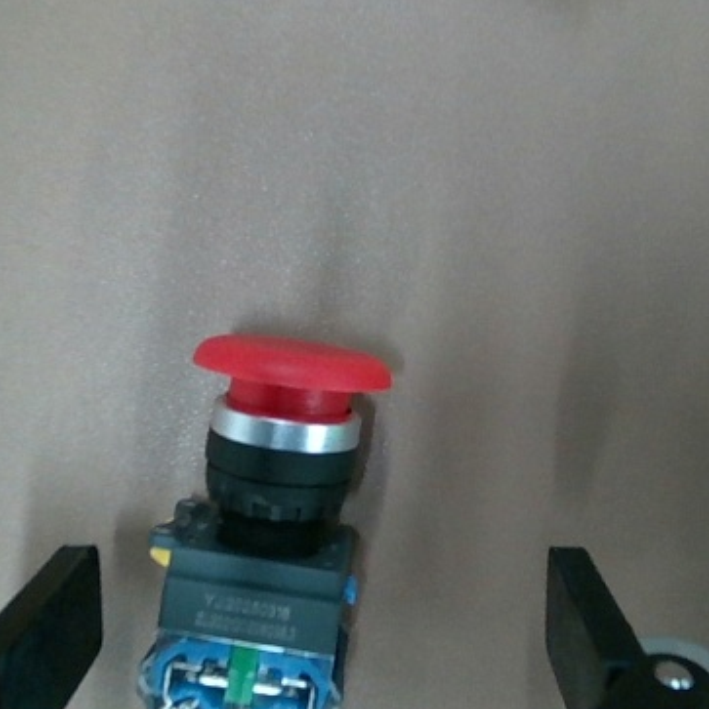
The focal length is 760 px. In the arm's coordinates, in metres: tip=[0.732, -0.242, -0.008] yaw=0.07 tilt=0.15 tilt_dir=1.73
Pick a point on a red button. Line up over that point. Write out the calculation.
Red button: at (280, 485)
Where the gripper would land: (325, 564)
Gap right in the image ≈ -0.008 m
Gap up in the image ≈ 0.022 m
Image right, in the arm's axes = (cos(yaw), sin(yaw)) = (cos(0.07), sin(0.07)) = (0.998, 0.070)
Image up, in the arm's axes = (-sin(yaw), cos(yaw)) = (-0.070, 0.998)
Move = gap right * image right + gap up * image up = -0.008 * (0.998, 0.070) + 0.022 * (-0.070, 0.998) = (-0.010, 0.021) m
Goal = tip + move = (0.732, -0.242) + (-0.010, 0.021) = (0.722, -0.221) m
Distance to move = sqrt((-0.010)^2 + 0.021^2) = 0.023 m
Lined up before moving (within 0.02 m)? 0.023 >= 0.02, so no
